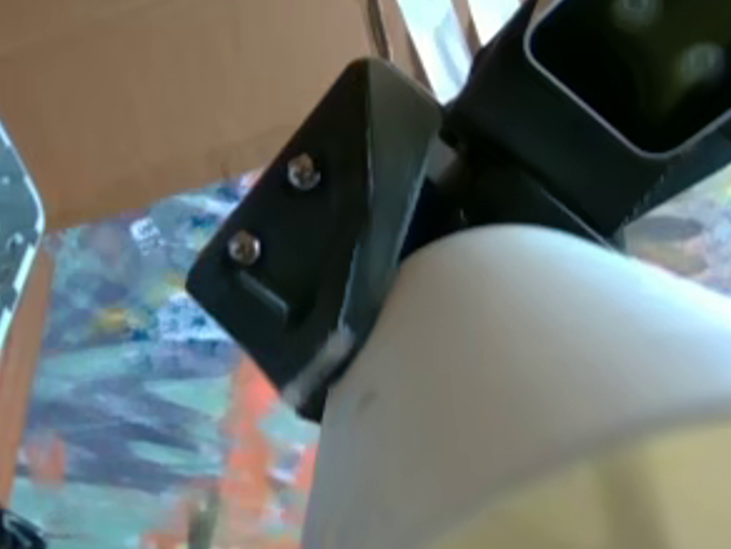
So how far away from us is the spot at pixel <166, 427> in this picture in centimeters? Round it. Digits only.
Answer:
110
the depth at the spot at pixel <689, 231> in centimeters? Round it. Digits only.
Answer:
104
Find the distance between the spot at pixel <161, 266> and the camera. In centimeters, please. Round it. Digits only.
Answer:
98
Tell me if the spot at pixel <31, 16> is beyond 100 cm from the camera. Answer yes or no.
Answer:
no
Compared with the spot at pixel <707, 41>, is the spot at pixel <234, 186> farther from the camera? Answer yes or no.
Answer:
yes
Let me know the depth of the spot at pixel <724, 11>. In centimeters, please. Round it. Digits only.
Answer:
17
Roughly how far is the spot at pixel <724, 11> from the spot at pixel <234, 186> in the actual scene in centimeters? Round it. Digits only.
Answer:
75
